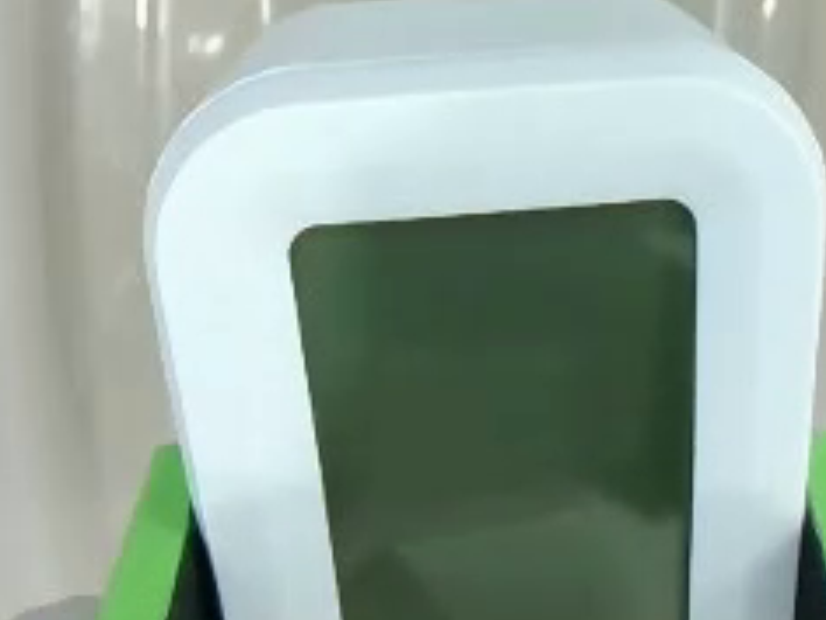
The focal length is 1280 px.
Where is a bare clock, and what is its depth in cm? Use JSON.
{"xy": [488, 429], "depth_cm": 12.0}
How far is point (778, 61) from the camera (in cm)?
26.8
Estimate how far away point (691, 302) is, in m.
0.12
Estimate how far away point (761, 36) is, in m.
0.27
